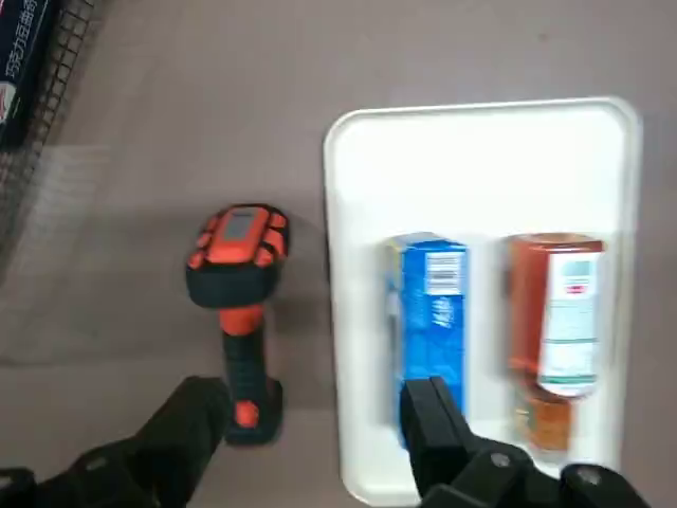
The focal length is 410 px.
Need depth of the barcode scanner near x=244, y=316 from the camera. Use cm. No need to be exact. Use a full sentence.
In this image, the depth of the barcode scanner near x=244, y=316 is roughly 31cm.

How far does the blue Oreo pack near x=432, y=312 sit from the barcode scanner near x=244, y=316? Use cm. No need to be exact. Use a full sentence.
The segment joining the barcode scanner near x=244, y=316 and the blue Oreo pack near x=432, y=312 has a length of 14cm.

does the camera sit more than 66cm from the spot at pixel x=357, y=373
Write 1 for yes and 0 for no.
0

quick q: the blue Oreo pack near x=432, y=312 under 51cm from the cam? Write 1 for yes and 0 for no.
1

What's the camera depth reading for the white tray near x=481, y=170? Use cm. No need to be exact. Use a full sentence.
The white tray near x=481, y=170 lies at roughly 36cm from the camera.

